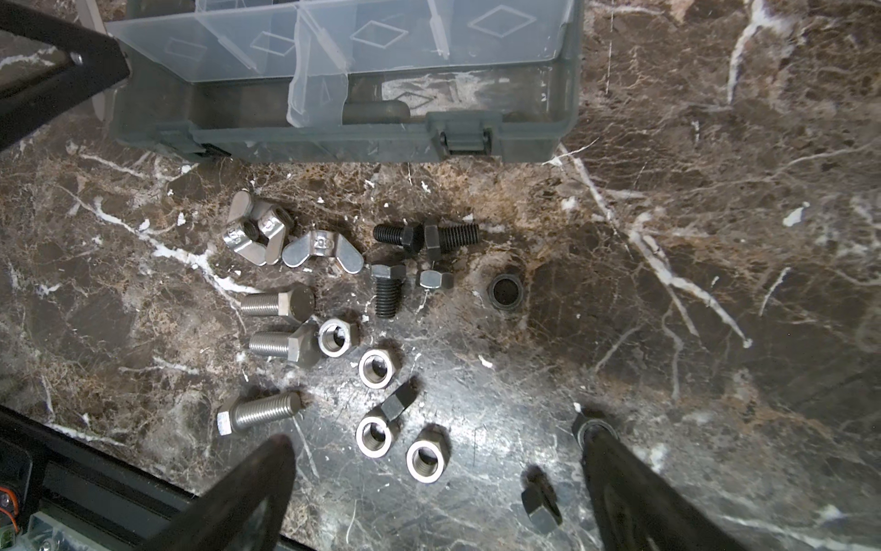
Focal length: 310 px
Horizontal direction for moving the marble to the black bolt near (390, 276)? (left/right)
left
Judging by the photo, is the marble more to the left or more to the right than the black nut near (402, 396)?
right
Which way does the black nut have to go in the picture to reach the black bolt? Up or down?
up
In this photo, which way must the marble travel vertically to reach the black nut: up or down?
down
